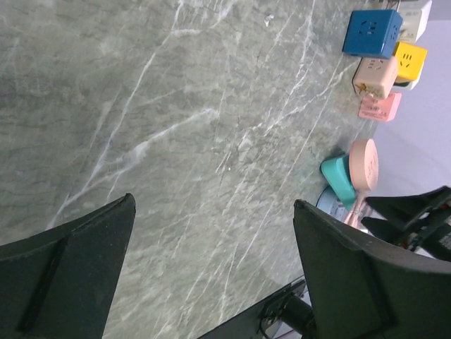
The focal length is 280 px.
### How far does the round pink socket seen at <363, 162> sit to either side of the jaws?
Right 24.3 centimetres

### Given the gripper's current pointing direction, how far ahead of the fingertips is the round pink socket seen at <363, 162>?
23.4 centimetres

